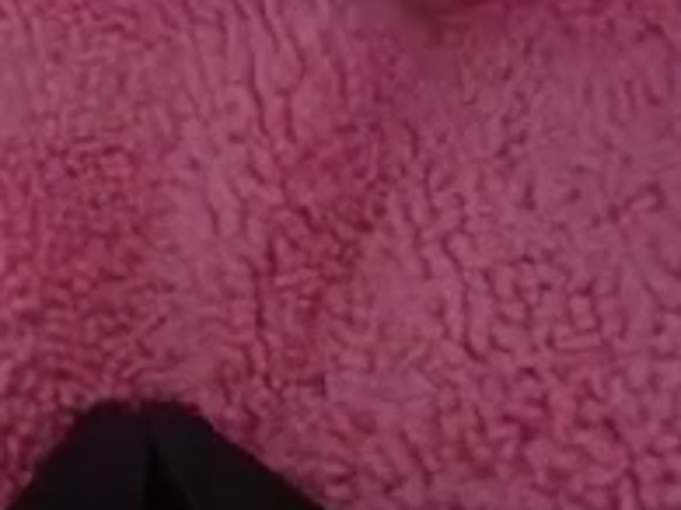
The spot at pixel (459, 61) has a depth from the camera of 11.1 centimetres.
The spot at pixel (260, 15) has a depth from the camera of 11.4 centimetres.
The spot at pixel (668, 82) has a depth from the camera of 10.4 centimetres.
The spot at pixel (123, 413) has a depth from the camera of 10.0 centimetres.
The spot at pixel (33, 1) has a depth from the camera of 11.7 centimetres.
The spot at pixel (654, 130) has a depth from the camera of 10.4 centimetres.
